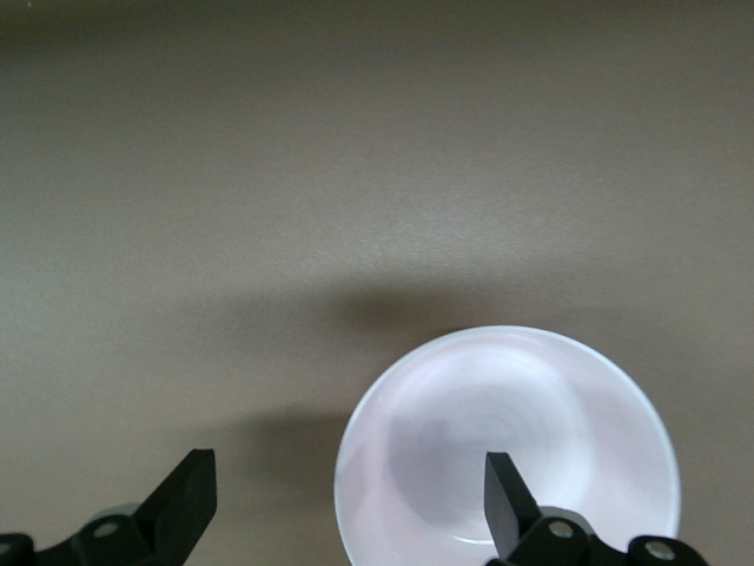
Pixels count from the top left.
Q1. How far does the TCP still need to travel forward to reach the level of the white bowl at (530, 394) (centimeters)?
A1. 3.3 cm

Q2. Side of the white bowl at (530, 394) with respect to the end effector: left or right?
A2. right

